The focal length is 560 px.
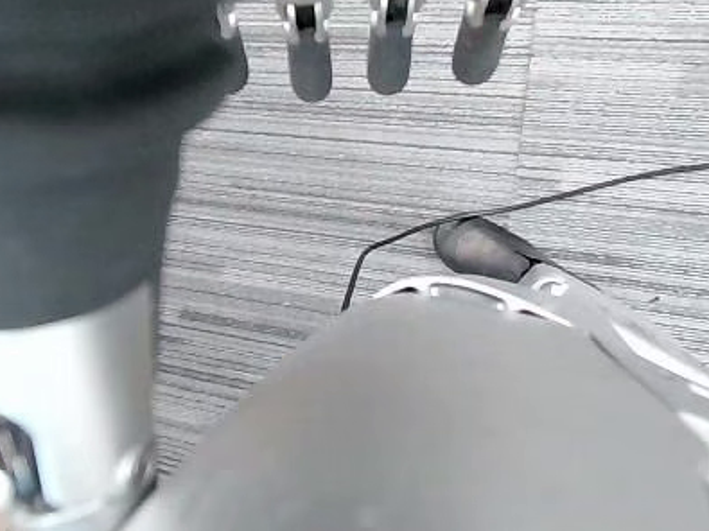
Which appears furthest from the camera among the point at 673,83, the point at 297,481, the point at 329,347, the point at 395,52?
the point at 673,83

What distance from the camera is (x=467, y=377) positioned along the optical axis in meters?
0.12

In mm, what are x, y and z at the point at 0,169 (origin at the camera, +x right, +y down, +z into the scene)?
(-33, -9, 48)

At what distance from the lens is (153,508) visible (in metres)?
0.08

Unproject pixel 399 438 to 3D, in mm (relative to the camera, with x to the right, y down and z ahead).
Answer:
(7, 29, 98)

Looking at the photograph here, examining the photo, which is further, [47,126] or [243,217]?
[243,217]

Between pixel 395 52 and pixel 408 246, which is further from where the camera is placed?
pixel 408 246

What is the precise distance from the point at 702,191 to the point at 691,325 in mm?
120

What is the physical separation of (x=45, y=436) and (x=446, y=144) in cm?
55.4

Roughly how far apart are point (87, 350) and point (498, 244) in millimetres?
507

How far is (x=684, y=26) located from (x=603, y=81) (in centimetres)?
7.9

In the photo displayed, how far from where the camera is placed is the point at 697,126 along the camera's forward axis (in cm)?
54.6

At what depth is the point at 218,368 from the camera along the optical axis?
2.060ft

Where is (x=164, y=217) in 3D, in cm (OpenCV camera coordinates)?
(-2.3, -0.6, 6.6)

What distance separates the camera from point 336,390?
110 mm

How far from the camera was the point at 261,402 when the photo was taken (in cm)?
10.7

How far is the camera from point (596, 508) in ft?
0.30

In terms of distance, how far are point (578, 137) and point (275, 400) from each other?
20.91 inches

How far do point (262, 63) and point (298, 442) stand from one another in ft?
1.95

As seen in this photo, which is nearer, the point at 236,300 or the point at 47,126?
the point at 47,126

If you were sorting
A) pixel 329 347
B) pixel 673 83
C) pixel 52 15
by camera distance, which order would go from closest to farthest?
pixel 52 15, pixel 329 347, pixel 673 83

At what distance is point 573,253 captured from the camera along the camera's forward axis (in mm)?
562

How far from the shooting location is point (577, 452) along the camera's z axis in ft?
0.34
